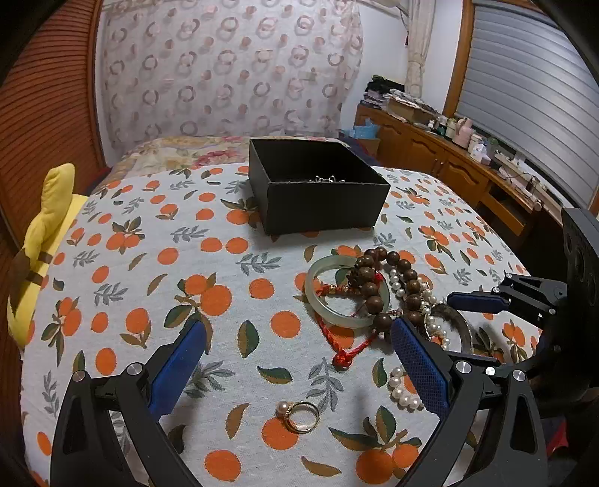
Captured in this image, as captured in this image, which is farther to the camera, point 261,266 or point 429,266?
point 429,266

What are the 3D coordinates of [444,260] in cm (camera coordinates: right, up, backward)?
(17.5, -0.6, -23.7)

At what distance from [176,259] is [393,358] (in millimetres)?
194

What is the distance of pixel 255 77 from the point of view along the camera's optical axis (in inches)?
58.69

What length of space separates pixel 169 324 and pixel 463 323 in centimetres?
24.5

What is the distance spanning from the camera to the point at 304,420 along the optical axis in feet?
0.364

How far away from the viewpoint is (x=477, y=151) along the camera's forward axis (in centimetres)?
102.7

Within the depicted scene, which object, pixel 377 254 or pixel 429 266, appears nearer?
pixel 377 254

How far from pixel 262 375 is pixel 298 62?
2195mm

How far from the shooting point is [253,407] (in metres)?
0.113

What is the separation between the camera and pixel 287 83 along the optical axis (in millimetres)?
1603

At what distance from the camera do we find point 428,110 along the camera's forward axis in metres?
1.340

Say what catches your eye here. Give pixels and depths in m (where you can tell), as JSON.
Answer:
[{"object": "red cord", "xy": [345, 356]}, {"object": "pearl", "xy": [299, 413], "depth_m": 0.114}, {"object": "jade bangle", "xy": [310, 289]}, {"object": "cluttered wooden sideboard", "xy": [448, 157], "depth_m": 1.179}, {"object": "black open box", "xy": [322, 202], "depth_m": 0.208}, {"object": "yellow plush toy", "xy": [45, 231]}]

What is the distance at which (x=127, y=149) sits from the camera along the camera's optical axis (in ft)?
4.847

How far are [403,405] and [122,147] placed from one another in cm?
237.4

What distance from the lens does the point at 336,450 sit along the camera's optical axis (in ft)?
0.320

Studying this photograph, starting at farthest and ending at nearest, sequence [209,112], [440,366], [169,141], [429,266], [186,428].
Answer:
1. [209,112]
2. [169,141]
3. [429,266]
4. [186,428]
5. [440,366]

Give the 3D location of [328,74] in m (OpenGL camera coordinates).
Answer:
(0.267, 1.626, -1.592)
